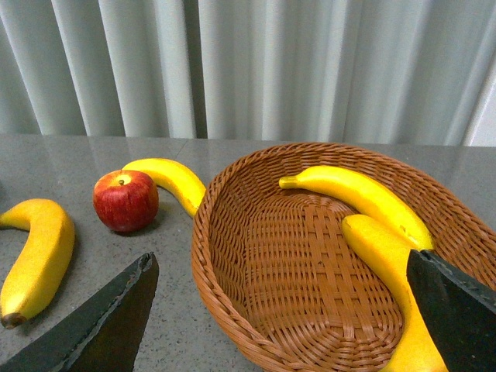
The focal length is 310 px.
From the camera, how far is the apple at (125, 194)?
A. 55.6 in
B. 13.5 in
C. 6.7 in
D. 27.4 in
B. 13.5 in
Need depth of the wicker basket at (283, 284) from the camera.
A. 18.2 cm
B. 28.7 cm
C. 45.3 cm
B. 28.7 cm
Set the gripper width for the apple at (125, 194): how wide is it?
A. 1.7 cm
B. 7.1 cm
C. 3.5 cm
B. 7.1 cm
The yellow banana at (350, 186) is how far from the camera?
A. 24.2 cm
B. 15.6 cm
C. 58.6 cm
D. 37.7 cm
D. 37.7 cm
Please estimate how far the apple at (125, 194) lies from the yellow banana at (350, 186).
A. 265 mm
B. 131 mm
A. 265 mm
